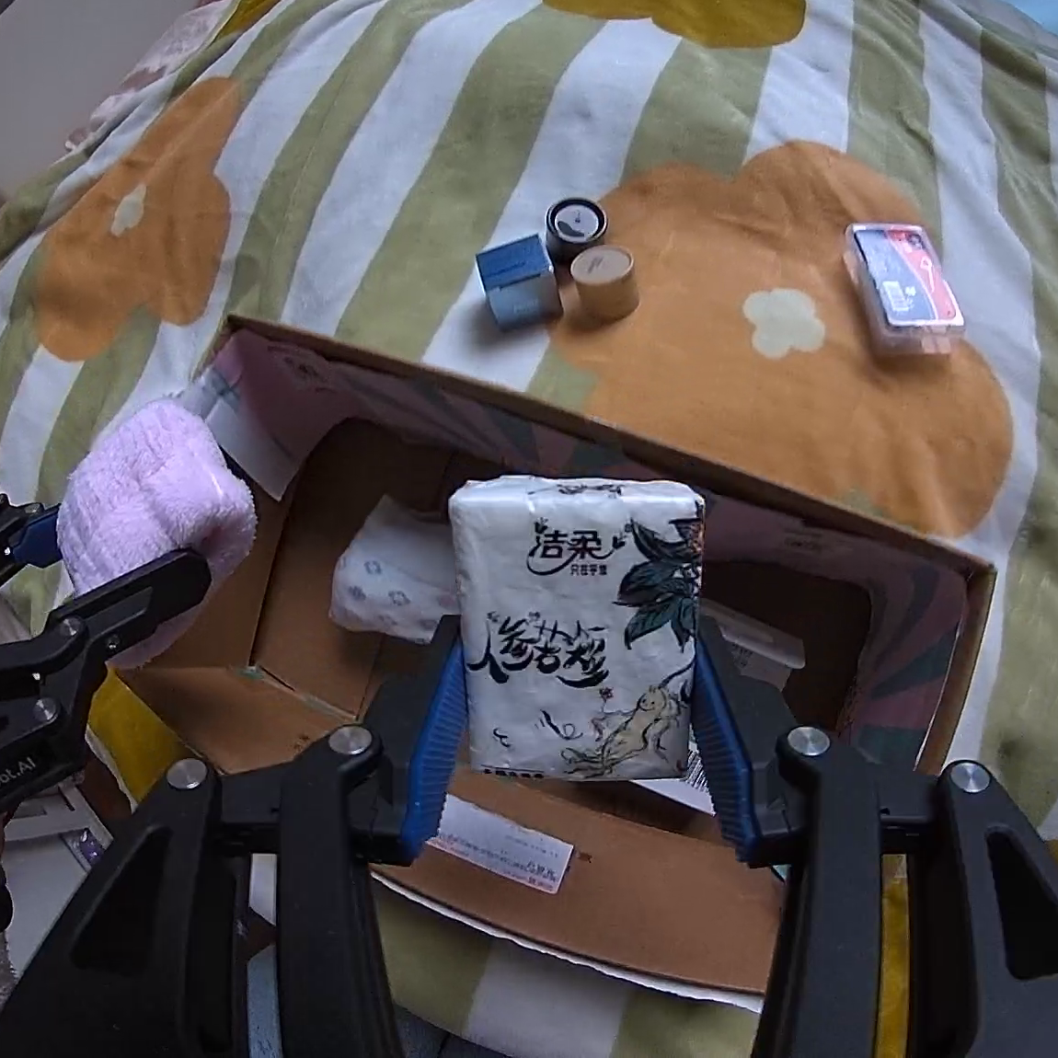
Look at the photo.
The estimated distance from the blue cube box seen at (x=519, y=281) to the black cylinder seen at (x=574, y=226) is 4.7 centimeters.
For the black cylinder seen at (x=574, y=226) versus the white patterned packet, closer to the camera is the white patterned packet.
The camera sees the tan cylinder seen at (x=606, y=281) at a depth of 25.8 centimeters.
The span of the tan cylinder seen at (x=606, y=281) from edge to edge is 3.0 centimeters.
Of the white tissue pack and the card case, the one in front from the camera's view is the white tissue pack.
